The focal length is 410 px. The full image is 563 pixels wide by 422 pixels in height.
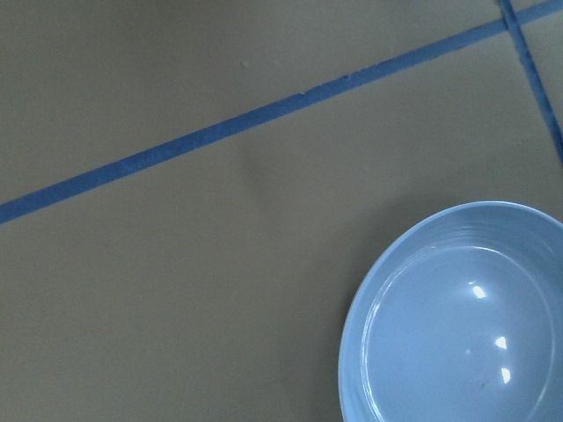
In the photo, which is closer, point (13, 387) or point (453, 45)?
point (13, 387)

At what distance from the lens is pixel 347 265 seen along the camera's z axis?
230mm

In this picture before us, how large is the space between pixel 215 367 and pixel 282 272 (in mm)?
61

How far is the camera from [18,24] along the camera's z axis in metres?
0.200

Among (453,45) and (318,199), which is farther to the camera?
(453,45)

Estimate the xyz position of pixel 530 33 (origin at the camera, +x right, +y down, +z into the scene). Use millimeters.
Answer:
(161, -116, 263)

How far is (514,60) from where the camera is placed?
10.19 inches

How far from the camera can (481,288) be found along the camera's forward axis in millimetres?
254

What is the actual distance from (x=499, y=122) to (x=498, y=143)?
13 millimetres

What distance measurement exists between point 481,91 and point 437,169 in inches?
2.23

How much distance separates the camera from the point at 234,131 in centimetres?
22.0

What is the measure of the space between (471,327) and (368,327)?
0.225 ft

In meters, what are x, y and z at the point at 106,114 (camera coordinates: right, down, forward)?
(-0.089, -0.050, 0.208)

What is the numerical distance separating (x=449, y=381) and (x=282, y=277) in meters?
0.124

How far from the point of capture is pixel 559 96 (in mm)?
263

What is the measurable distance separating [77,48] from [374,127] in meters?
0.162

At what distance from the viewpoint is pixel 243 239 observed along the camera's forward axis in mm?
219

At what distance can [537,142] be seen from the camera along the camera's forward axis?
0.863 ft

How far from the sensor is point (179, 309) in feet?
0.696

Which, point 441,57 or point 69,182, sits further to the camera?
point 441,57

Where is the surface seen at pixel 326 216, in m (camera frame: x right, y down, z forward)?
(0.025, 0.002, 0.228)
